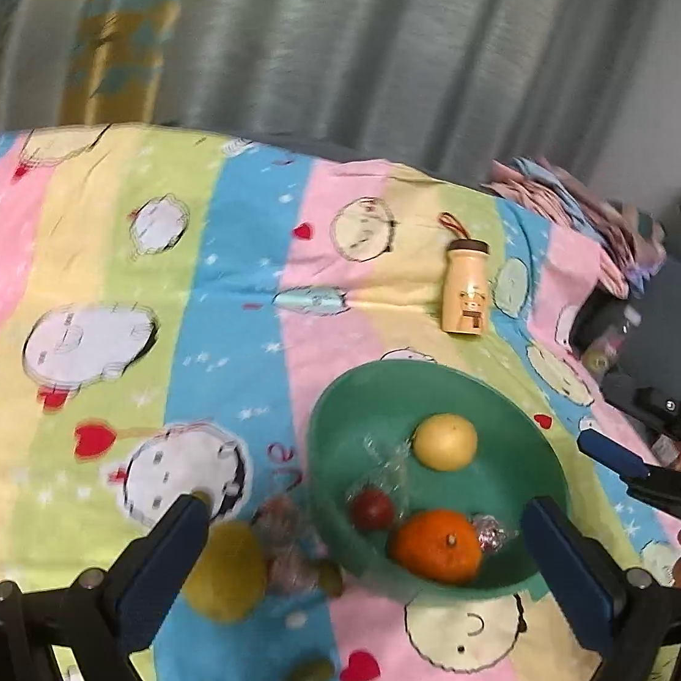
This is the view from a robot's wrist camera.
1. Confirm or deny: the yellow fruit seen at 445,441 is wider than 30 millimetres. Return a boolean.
True
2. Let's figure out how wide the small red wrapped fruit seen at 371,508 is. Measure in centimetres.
3.3 centimetres wide.
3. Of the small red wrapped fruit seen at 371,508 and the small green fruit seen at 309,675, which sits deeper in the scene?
The small red wrapped fruit is further.
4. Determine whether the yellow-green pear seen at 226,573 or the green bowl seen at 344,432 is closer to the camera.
It's the yellow-green pear.
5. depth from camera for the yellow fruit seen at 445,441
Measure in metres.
About 0.314 metres.
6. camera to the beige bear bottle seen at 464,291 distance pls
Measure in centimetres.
Roughly 50.6 centimetres from the viewpoint.
